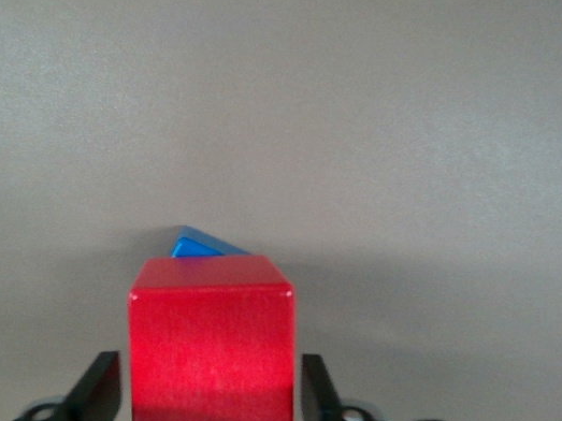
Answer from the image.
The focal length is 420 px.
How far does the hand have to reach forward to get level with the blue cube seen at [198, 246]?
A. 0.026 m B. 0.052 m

A

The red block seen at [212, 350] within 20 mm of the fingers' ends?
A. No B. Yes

A

